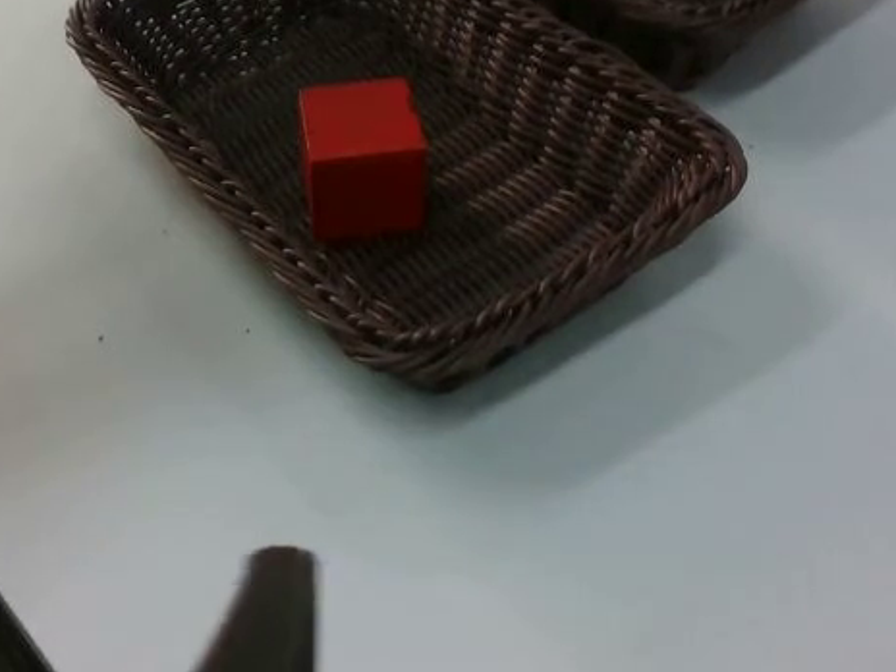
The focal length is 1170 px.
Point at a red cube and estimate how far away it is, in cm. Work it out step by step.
Position in the image: (365, 149)
Opposite edges: (356, 84), (373, 235)
Size in the image = √((373 - 356)² + (235 - 84)²) = 152 px
Actual size ≈ 6.8 cm
Distance from the camera = focal length × actual size / size in the image = 1170 × 6.8 / 152 = 52.3 cm
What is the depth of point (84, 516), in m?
0.46
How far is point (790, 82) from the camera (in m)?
0.61
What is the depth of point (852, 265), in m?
0.52
